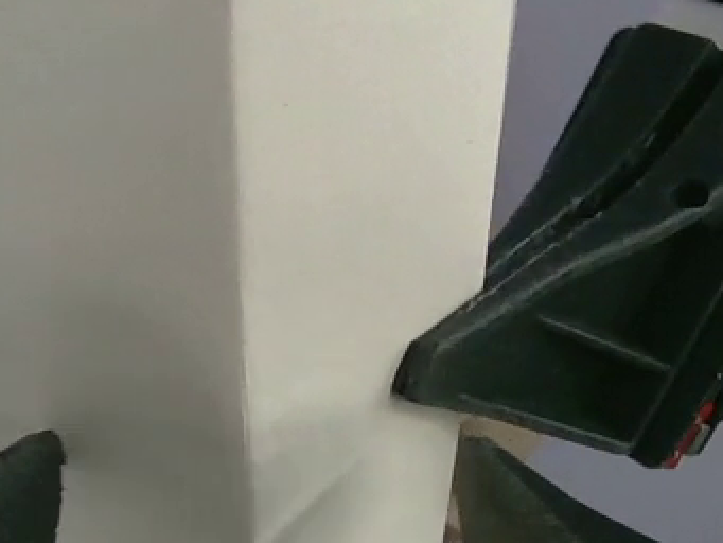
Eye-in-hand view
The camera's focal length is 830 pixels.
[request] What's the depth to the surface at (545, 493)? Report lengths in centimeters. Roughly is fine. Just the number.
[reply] 11
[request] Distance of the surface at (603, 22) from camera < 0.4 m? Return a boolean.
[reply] false
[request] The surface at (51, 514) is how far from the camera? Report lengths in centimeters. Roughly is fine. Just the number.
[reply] 13
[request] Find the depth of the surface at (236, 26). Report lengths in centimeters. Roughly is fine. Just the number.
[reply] 11
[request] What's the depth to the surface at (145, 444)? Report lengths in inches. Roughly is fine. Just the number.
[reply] 6
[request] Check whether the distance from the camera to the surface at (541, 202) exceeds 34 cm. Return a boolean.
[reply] false
